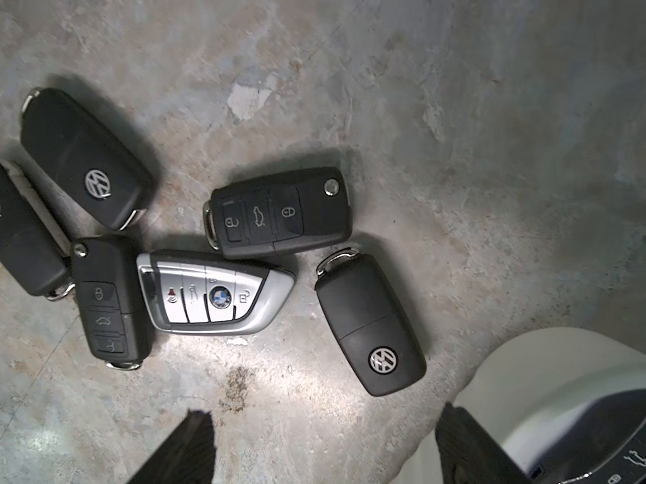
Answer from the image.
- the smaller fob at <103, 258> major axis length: 66 mm
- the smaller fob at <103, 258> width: 33 mm
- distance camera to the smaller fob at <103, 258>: 171 mm
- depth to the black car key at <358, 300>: 159 mm
